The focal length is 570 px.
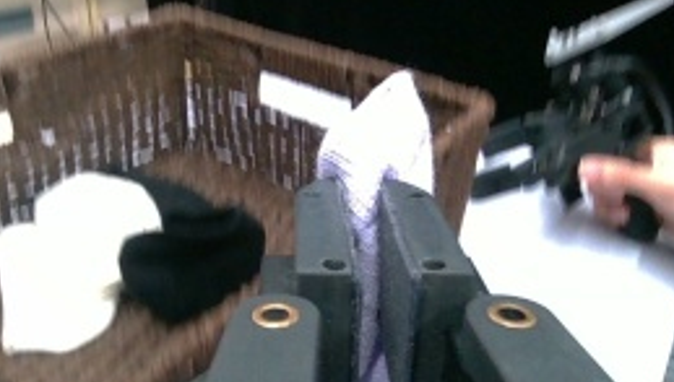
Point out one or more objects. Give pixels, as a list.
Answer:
- lilac cloth (381, 144)

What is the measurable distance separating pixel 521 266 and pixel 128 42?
32.2cm

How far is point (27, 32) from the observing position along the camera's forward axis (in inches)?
59.37

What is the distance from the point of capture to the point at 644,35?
1.152 m

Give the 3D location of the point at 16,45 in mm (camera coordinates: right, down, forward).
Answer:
(-883, -403, 1499)

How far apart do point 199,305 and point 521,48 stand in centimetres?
117.4

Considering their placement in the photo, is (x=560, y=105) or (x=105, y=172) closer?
(x=105, y=172)

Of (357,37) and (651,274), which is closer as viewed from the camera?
(651,274)

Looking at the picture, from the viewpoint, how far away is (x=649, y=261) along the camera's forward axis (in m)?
0.415

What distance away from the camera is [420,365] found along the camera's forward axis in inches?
3.20

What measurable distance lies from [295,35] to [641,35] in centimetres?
92.0

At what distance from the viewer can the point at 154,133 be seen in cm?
45.5

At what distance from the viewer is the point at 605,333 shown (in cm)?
34.7

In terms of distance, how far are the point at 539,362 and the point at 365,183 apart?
0.187 ft

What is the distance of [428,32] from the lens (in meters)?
1.435

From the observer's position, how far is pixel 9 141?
354 mm

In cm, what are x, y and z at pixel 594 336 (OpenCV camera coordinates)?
(15.2, 8.7, 34.4)

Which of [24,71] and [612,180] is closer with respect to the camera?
[24,71]
